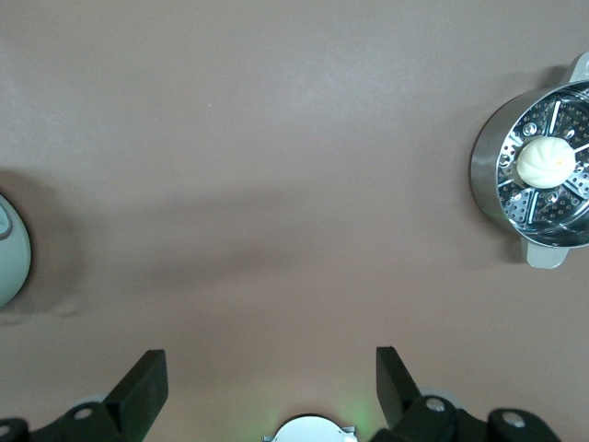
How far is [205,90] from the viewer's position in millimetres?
546

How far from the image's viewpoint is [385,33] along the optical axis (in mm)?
527

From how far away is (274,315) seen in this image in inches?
25.13

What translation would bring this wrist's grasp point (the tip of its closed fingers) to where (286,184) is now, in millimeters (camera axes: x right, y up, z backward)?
(-6, 121, -418)

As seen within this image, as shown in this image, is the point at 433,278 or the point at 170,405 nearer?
the point at 433,278

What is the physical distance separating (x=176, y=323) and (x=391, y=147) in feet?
1.585

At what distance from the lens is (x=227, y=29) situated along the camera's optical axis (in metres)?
0.525

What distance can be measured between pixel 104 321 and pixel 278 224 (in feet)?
1.201

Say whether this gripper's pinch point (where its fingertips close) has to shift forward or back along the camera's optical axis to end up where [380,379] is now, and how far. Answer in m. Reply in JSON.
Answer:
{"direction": "back", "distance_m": 0.024}

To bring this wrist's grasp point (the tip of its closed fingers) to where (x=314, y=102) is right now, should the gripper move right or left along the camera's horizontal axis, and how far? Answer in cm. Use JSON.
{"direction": "right", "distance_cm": 3.8}

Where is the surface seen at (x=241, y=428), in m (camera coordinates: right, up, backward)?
(-0.109, -0.407, -0.697)

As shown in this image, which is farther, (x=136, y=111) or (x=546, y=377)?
(x=546, y=377)

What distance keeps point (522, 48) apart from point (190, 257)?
24.41 inches

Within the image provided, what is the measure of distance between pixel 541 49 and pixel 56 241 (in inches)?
32.95

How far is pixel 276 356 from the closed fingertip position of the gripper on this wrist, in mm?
530

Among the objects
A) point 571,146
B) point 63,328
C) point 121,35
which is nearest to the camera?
point 121,35

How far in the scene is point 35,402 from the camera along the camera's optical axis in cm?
68.1

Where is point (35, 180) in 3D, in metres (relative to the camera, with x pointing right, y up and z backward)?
(-0.429, 0.068, -0.578)

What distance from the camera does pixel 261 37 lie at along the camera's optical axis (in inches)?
20.77

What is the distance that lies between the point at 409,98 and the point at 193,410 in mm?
685

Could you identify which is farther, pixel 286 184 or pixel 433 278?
pixel 433 278

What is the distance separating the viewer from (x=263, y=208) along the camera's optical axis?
0.592 m

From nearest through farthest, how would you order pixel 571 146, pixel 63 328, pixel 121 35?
1. pixel 121 35
2. pixel 571 146
3. pixel 63 328

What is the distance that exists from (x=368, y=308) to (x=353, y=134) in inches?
11.90

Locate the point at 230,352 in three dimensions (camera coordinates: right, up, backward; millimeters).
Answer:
(-122, -240, -656)

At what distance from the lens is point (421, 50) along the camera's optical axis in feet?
1.747

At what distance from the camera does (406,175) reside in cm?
57.9
